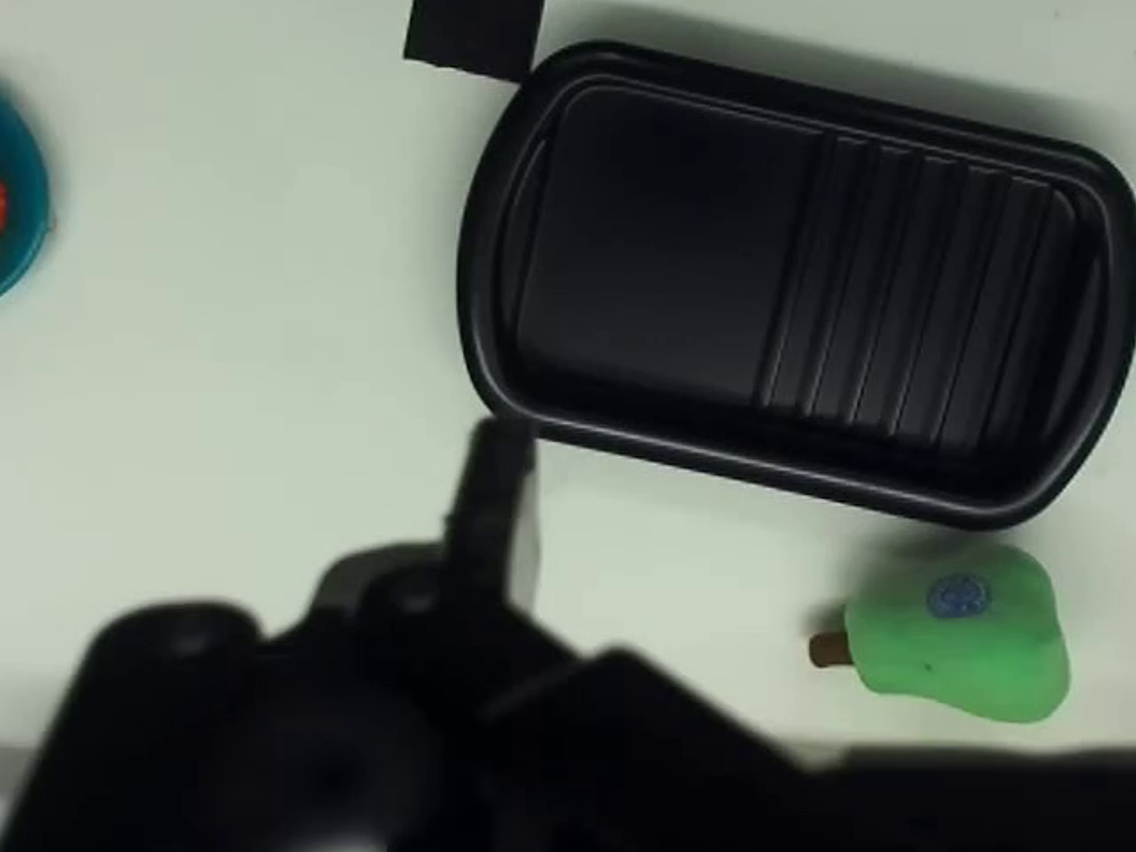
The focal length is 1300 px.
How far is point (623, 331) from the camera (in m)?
0.532
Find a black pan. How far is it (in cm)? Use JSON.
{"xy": [661, 238], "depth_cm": 52.5}
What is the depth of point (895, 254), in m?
0.523
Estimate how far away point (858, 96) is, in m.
0.507
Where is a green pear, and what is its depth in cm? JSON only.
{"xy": [971, 646], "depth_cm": 48.9}
